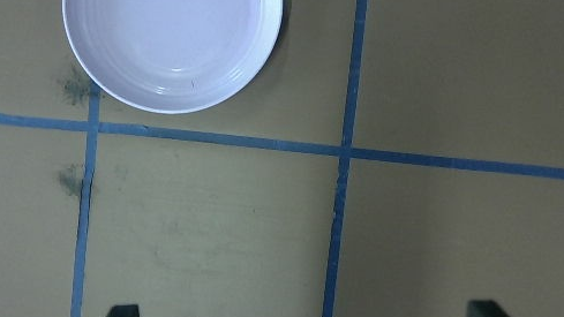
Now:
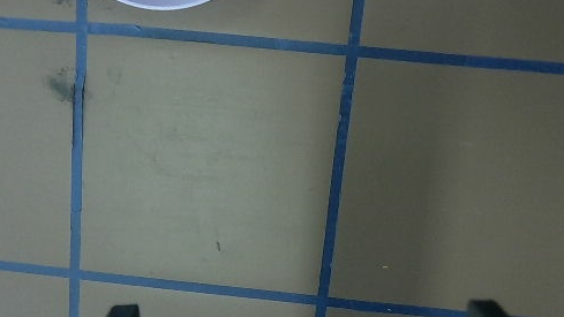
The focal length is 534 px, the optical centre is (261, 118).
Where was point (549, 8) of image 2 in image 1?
[526, 116]
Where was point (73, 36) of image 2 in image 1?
[84, 134]
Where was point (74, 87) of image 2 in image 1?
[82, 182]
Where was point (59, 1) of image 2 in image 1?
[73, 103]
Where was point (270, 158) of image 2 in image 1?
[267, 253]
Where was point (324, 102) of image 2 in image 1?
[319, 199]
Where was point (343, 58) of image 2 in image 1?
[336, 158]
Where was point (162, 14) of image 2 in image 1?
[168, 116]
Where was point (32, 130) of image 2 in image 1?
[40, 223]
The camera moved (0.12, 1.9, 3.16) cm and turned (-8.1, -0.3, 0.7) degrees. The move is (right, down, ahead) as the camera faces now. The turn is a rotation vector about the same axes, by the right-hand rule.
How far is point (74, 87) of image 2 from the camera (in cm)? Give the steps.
Same point in image 1: (82, 182)
Lens distortion: small
Without the rotation = (82, 182) rotated by (8.1, 0.3, -0.7) degrees = (87, 108)
Disparity in y = 108 - 87 = 21 px
Pixels from centre = 108 - 118 = -10 px
Depth = (focal length * move down - pixels from centre * move ahead) / disparity = (534 * 1.9 - (-10) * 3.16) / 21 = (1014.6 - (-31.6)) / 21 = 1046.2 / 21 = 49.8 cm
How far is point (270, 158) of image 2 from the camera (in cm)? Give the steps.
Same point in image 1: (267, 253)
Lens distortion: small
Without the rotation = (267, 253) rotated by (8.1, 0.3, -0.7) degrees = (271, 175)
Disparity in y = 175 - 158 = 17 px
Pixels from centre = 175 - 118 = 57 px
Depth = (focal length * move down - pixels from centre * move ahead) / disparity = (534 * 1.9 - 57 * 3.16) / 17 = (1014.6 - 180.12) / 17 = 834.48 / 17 = 49.1 cm
